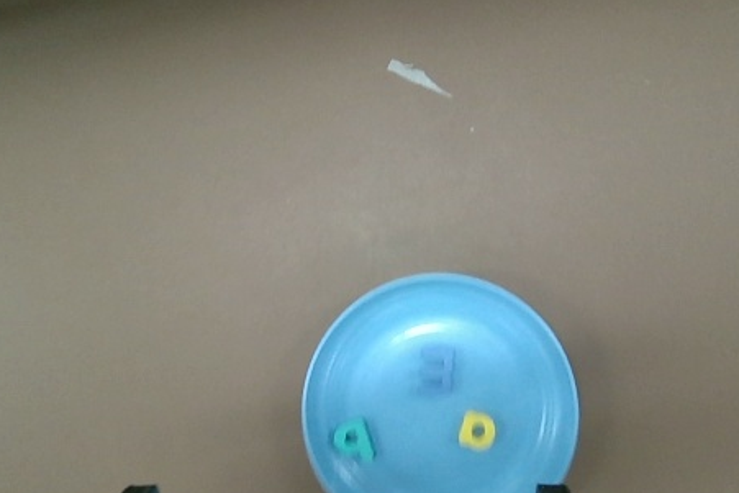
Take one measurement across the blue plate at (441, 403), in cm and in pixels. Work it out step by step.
Physical span ≈ 19.6 cm
Opposite edges: (303, 413), (577, 413)
Apparent span = 577 - 303 = 274 px
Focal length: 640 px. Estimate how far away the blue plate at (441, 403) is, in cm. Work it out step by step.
Depth = focal length * physical span / apparent span = 640 * 19.6 / 274 = 45.8 cm
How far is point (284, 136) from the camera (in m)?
0.489
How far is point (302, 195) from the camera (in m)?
0.487
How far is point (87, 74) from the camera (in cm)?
49.7
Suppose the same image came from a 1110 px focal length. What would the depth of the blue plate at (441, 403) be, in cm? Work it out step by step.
Depth = focal length * physical span / apparent span = 1110 * 19.6 / 274 = 79.4 cm
